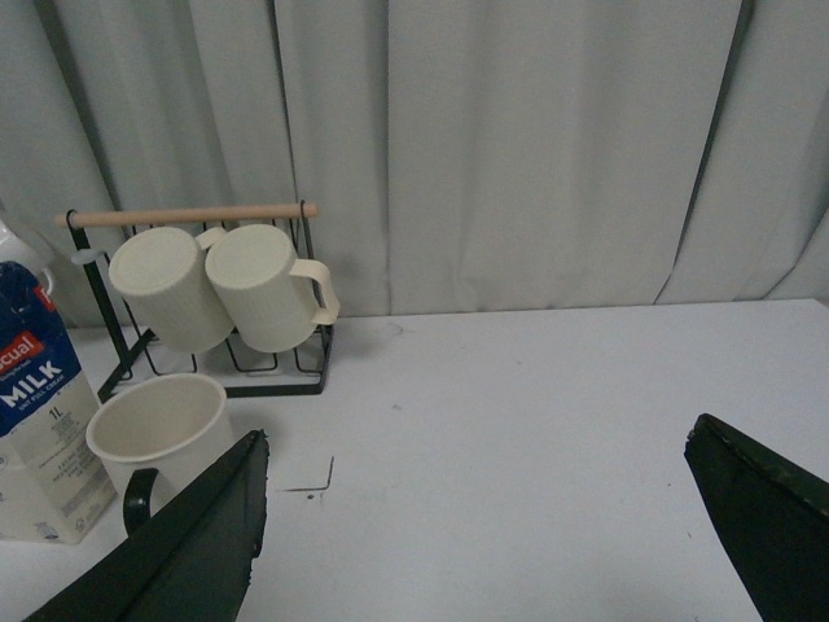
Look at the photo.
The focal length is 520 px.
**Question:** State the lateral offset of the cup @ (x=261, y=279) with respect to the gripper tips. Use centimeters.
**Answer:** 13.6 cm left.

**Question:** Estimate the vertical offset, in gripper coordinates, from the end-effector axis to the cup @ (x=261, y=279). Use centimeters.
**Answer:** 11.5 cm down.

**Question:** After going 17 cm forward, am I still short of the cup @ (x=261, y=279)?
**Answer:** Yep.

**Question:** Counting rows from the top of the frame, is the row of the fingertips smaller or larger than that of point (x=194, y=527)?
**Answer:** Smaller.

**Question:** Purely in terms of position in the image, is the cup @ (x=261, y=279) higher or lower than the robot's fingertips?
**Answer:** Higher.

